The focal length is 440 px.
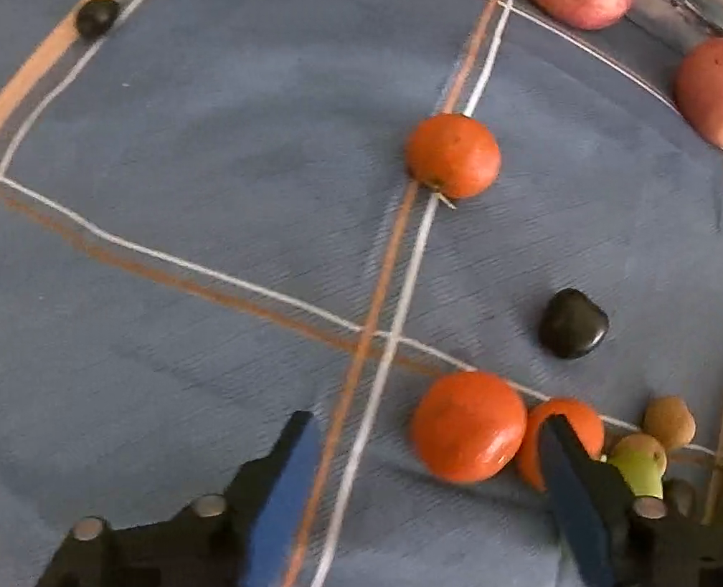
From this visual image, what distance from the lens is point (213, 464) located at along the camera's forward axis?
0.471ft

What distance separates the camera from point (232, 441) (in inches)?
5.77

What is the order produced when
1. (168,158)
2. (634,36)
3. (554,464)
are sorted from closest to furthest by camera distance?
(554,464), (168,158), (634,36)

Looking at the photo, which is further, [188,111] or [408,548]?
[188,111]

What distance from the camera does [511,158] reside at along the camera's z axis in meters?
0.193

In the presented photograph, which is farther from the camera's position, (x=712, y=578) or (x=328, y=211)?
(x=328, y=211)

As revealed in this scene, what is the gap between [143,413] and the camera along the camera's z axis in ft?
0.472

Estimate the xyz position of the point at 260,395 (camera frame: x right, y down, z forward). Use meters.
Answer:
(-0.037, 0.036, 0.152)

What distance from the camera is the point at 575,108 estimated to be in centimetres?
20.5

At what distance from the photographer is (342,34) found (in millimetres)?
196

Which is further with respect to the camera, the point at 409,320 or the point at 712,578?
the point at 409,320

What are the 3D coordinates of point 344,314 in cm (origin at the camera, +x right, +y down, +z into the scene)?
(-0.6, 0.8, 16.4)

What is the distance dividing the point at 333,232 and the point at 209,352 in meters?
0.066

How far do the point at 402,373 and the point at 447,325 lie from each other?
0.026m

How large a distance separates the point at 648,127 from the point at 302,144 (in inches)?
8.08

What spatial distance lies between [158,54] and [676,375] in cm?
30.9

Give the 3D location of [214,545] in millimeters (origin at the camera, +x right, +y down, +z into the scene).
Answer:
(-29, 46, 69)

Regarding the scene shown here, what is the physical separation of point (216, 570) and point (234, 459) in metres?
0.086

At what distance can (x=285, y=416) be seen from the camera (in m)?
0.152

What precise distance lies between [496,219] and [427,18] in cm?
12.6

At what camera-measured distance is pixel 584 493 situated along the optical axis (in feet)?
0.261

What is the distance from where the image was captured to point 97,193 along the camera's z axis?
0.161m

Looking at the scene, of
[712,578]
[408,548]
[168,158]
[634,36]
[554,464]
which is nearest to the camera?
[712,578]
